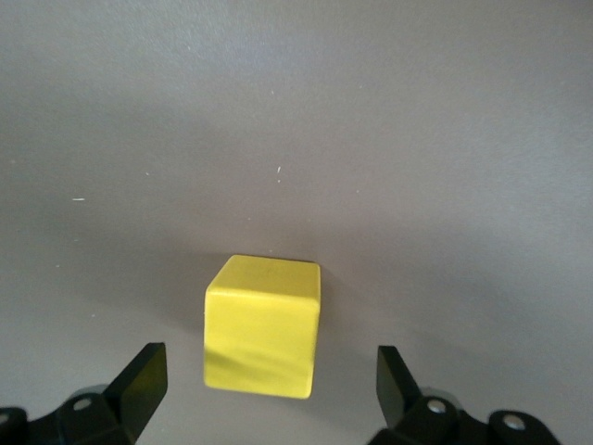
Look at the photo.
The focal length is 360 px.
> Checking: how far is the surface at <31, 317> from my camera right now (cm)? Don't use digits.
twenty-one centimetres
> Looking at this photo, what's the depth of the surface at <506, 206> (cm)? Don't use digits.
eighteen centimetres
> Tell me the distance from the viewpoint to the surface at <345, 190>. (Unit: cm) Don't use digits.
nineteen centimetres
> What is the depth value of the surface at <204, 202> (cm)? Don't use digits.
nineteen centimetres
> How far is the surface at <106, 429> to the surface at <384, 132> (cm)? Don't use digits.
sixteen centimetres
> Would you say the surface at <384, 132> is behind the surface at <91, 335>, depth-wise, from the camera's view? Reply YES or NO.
NO
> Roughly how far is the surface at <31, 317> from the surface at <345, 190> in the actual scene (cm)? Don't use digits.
twenty centimetres
